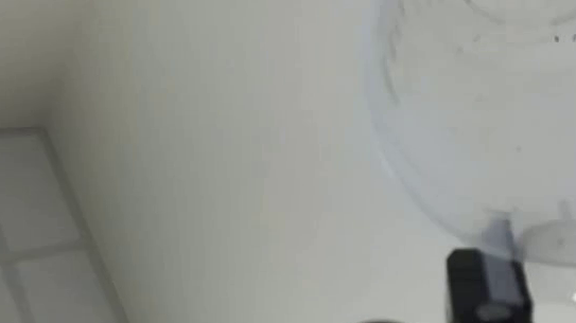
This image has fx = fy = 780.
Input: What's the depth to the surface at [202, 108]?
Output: Approximately 89.6cm
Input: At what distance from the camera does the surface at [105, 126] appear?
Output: Approximately 113.0cm
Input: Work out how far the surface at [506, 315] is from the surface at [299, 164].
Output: Approximately 63.0cm
